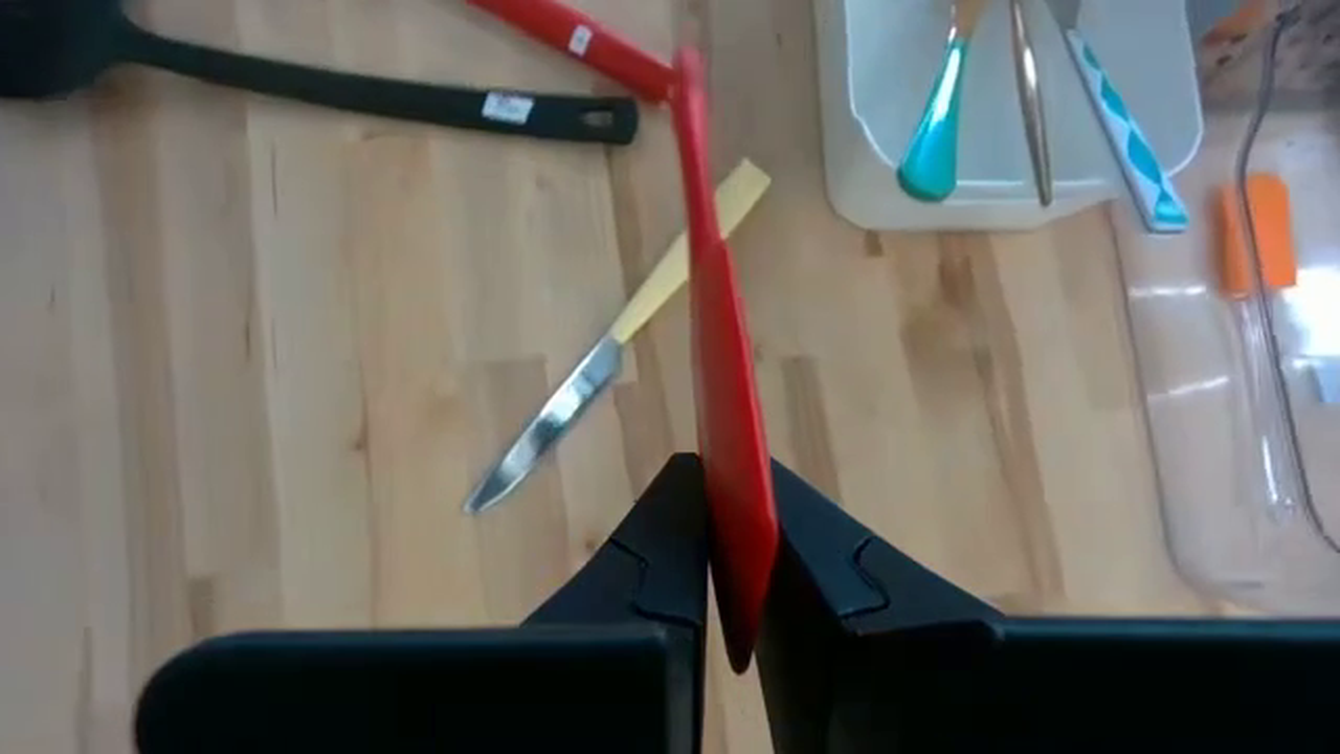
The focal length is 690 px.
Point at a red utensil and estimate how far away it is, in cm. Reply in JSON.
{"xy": [733, 447], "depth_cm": 8.2}
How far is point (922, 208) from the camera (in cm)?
30.9
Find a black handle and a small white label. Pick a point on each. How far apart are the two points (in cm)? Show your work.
Black handle: at (547, 116), depth ≈ 33.8 cm
Small white label: at (505, 105), depth ≈ 33.8 cm
Offset across the image ≈ 2.2 cm
Depth offset = 33.8 - 33.8 = 0.0 cm
Distance = √(offset across the image² + depth offset²) = √(2.2² + 0.0²) = 2.2 cm
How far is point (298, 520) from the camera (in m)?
0.32
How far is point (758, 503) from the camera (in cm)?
7.6
